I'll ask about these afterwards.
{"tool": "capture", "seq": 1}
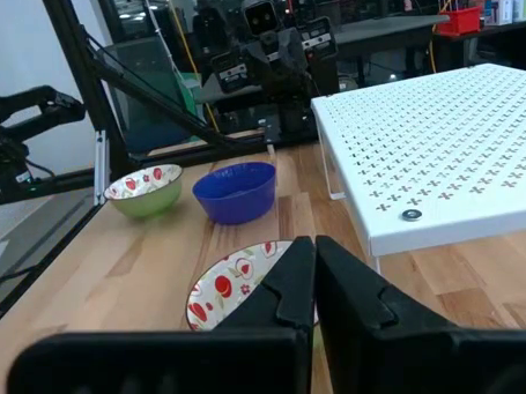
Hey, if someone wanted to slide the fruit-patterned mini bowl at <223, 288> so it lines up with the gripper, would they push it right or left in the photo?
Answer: right
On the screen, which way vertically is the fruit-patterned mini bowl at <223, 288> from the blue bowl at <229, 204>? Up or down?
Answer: down
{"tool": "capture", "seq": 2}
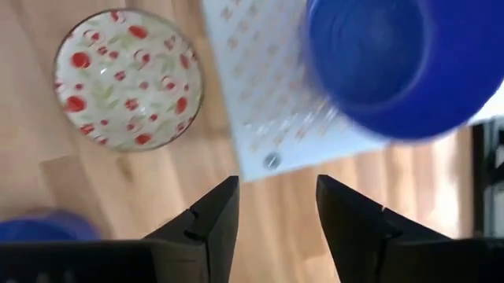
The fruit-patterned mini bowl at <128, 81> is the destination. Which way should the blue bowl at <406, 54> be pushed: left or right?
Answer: left
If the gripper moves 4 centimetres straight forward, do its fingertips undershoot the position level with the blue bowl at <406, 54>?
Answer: yes
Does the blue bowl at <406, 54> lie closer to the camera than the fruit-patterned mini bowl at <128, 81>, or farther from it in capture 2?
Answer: closer
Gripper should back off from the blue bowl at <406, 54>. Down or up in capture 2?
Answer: down
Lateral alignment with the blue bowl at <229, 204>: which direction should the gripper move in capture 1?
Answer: left
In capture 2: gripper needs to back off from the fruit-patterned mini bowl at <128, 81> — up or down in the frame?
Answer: down
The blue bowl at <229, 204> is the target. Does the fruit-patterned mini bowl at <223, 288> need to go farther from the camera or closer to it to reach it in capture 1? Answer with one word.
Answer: farther
